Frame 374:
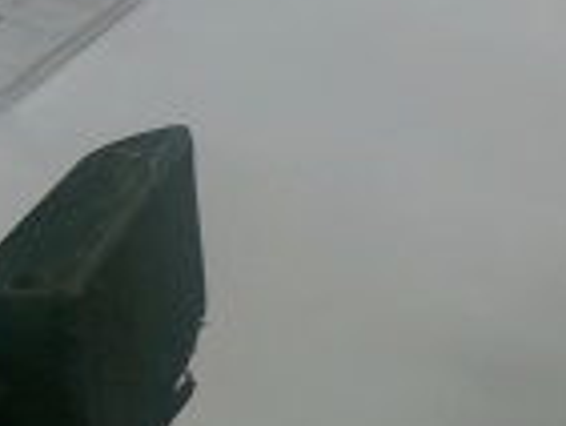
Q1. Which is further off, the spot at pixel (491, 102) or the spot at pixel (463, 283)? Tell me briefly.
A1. The more distant is the spot at pixel (491, 102).

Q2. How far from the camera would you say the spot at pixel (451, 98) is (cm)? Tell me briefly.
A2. Looks like 30.3 cm.

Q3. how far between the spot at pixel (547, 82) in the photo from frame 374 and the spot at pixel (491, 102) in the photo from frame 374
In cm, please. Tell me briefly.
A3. They're about 2.3 cm apart.

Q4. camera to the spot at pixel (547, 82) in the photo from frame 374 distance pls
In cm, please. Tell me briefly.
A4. Somewhere near 30.1 cm.

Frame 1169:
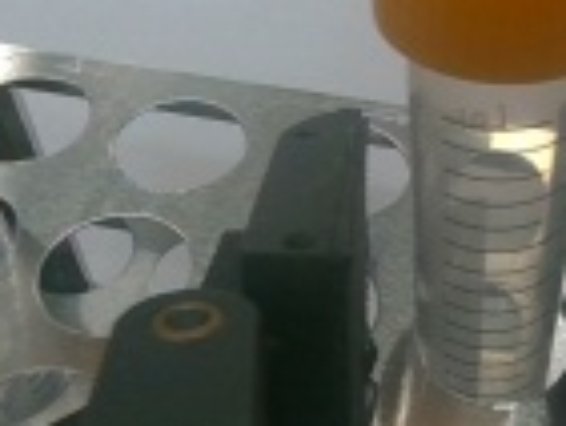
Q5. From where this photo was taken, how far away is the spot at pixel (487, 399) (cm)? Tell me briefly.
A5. Roughly 8.9 cm from the viewpoint.

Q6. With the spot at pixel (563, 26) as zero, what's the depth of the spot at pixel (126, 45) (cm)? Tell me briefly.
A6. That's about 20.0 cm.

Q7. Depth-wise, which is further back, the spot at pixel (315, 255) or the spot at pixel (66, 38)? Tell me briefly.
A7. The spot at pixel (66, 38) is further away.

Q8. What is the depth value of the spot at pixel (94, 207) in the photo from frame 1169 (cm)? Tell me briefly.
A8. It's roughly 11.7 cm from the lens.

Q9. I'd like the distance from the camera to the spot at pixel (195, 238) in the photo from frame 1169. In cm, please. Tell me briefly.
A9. 10.2 cm or so.

